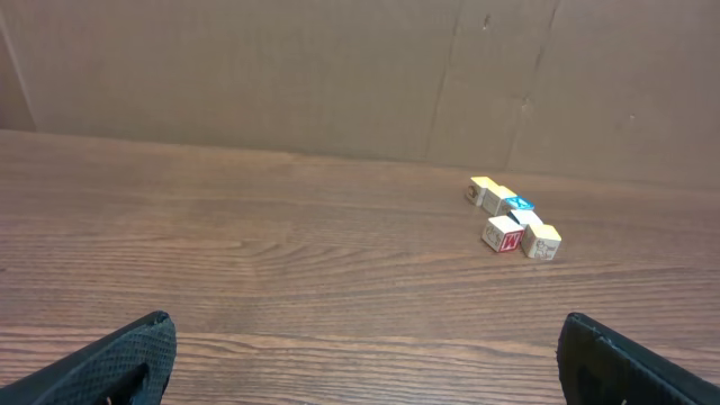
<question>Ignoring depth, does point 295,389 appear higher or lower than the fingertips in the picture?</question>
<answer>lower</answer>
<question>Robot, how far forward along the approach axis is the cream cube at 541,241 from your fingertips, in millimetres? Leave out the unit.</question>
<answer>282</answer>
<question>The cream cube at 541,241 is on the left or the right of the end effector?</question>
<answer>right</answer>
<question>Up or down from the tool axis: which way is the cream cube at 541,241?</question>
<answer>down</answer>
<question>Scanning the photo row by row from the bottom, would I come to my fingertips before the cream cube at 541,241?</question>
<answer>yes</answer>
